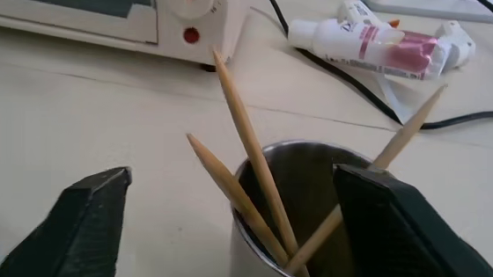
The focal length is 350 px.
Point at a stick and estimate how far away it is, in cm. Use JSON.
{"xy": [236, 107], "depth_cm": 11.1}
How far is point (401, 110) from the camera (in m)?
0.307
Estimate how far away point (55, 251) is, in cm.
6.0
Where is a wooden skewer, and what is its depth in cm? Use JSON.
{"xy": [221, 174], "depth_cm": 11.3}
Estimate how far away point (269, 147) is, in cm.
13.0
